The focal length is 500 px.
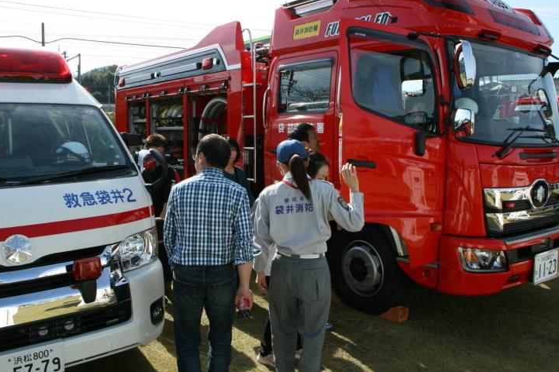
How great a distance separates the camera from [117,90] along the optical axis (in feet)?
30.5

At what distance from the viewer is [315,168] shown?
128 inches

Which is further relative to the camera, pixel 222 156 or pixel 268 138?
pixel 268 138

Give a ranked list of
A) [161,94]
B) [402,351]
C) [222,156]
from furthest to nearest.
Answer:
[161,94] → [402,351] → [222,156]

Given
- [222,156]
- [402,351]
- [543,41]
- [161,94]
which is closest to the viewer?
[222,156]

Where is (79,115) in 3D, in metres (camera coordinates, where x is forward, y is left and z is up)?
(3.78, 1.53, 0.54)

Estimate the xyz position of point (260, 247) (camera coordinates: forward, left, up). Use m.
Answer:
(3.20, 0.12, -0.40)

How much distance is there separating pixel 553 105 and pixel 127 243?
4.16 meters

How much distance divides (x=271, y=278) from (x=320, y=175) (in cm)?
74

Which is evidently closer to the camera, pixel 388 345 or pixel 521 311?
pixel 388 345

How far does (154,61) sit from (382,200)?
5.09 m

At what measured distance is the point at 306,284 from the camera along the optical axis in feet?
9.87

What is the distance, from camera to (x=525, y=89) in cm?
460

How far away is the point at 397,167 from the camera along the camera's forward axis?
4140mm

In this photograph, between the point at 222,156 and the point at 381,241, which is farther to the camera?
the point at 381,241

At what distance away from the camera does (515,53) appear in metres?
4.59

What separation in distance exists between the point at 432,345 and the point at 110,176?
2922 millimetres

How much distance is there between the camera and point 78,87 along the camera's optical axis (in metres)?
3.96

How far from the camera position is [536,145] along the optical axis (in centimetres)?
441

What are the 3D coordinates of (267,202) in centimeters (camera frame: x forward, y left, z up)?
(315, 7, -11)

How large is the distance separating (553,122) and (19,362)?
15.8ft

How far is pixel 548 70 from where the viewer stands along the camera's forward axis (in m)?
4.95

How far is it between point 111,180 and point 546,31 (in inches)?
175
